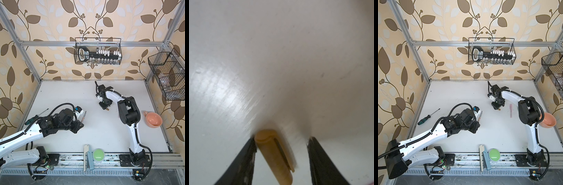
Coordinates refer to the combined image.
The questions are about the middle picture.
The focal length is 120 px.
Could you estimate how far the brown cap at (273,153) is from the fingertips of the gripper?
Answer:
Roughly 1.0 cm
